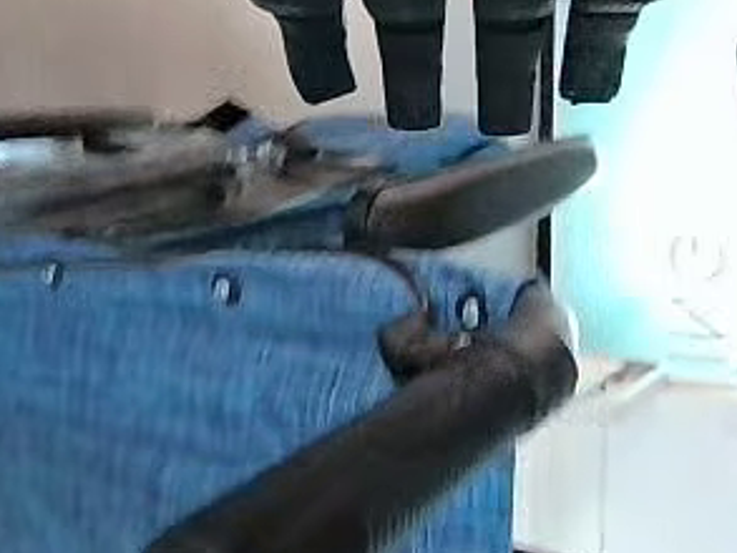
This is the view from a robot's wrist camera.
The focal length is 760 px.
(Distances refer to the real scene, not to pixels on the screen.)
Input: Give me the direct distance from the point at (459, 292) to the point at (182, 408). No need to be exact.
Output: The Euclidean distance from the point at (459, 292) to the point at (182, 408) measures 14cm.
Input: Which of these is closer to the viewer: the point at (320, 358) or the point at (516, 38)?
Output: Comparing how far the point at (320, 358) and the point at (516, 38) are from the camera, the nearer is the point at (516, 38).
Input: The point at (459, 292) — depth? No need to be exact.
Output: Along the camera's viewing axis, the point at (459, 292) is 30cm out.
